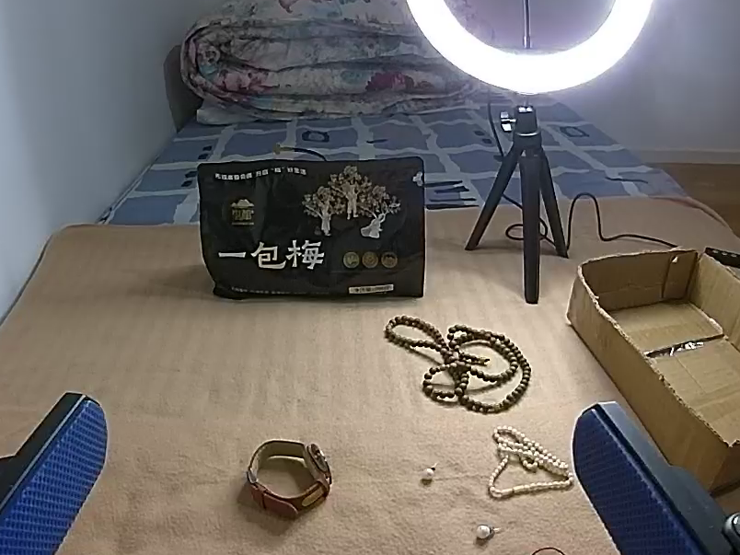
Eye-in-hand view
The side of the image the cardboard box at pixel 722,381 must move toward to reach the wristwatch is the left.
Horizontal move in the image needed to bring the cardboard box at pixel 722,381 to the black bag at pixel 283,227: left.
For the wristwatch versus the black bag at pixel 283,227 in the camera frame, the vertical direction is down.
